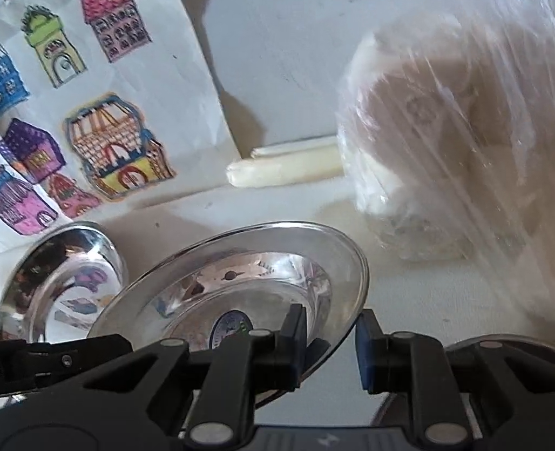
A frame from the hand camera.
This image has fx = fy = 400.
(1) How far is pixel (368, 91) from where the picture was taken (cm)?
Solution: 17.8
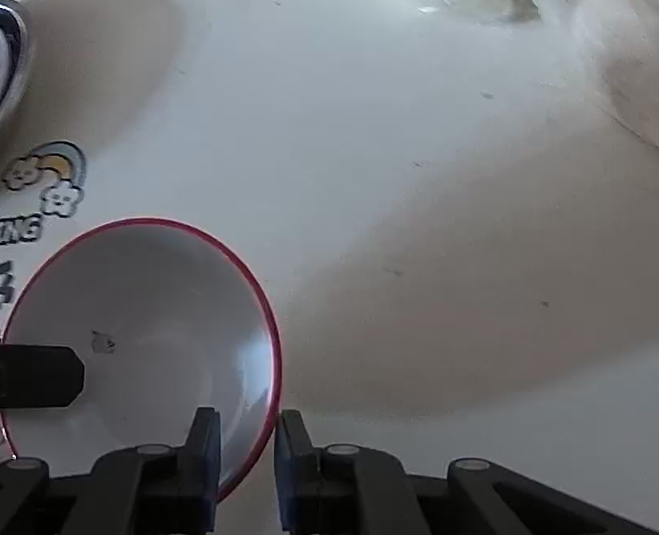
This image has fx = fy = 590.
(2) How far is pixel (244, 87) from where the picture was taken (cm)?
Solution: 26.5
